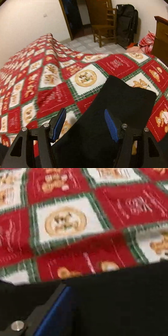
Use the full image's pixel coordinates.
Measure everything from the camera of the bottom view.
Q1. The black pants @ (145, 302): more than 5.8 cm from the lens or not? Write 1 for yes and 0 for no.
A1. 1

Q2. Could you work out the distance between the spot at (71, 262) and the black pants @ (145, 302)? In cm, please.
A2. 8.6

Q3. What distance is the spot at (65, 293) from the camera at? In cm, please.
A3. 11.2

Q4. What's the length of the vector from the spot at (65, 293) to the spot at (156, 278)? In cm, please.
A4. 7.7

